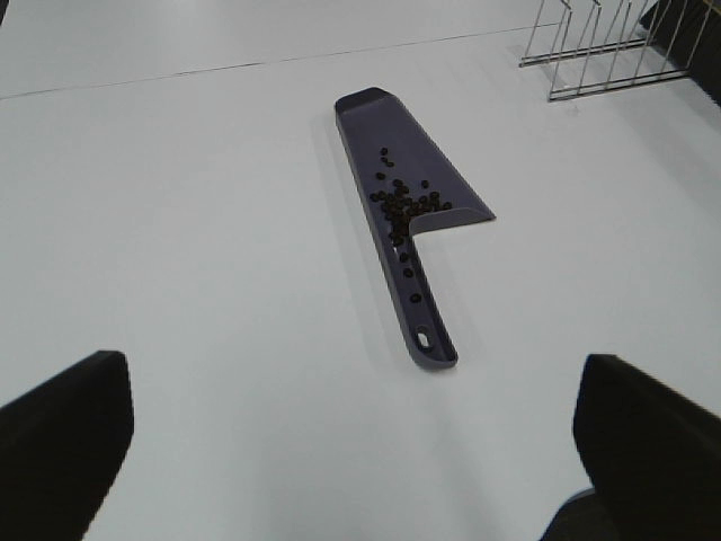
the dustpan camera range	56.0 centimetres
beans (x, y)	column 404, row 205
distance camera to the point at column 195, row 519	33.8 centimetres
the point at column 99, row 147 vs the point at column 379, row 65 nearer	The point at column 99, row 147
